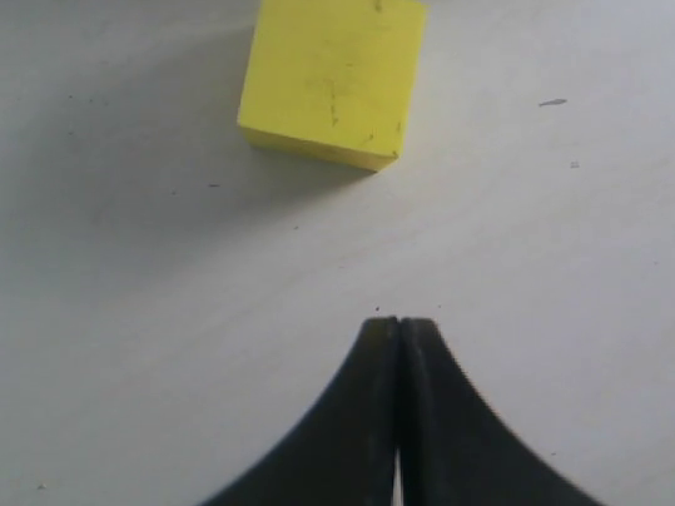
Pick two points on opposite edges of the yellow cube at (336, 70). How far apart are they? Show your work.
Real size ≈ 6.0 cm
Edge pixels: (250, 53), (411, 86)
Apparent size = √((411 - 250)² + (86 - 53)²) = 164 px
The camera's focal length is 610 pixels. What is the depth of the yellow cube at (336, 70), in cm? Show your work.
Distance from the camera = focal length × real size / apparent size = 610 × 6.0 / 164 = 22.3 cm
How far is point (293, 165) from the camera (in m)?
0.284
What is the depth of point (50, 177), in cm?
27.0
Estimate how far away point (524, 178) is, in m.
0.299
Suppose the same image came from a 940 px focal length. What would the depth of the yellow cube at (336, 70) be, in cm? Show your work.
Distance from the camera = focal length × real size / apparent size = 940 × 6.0 / 164 = 34.4 cm
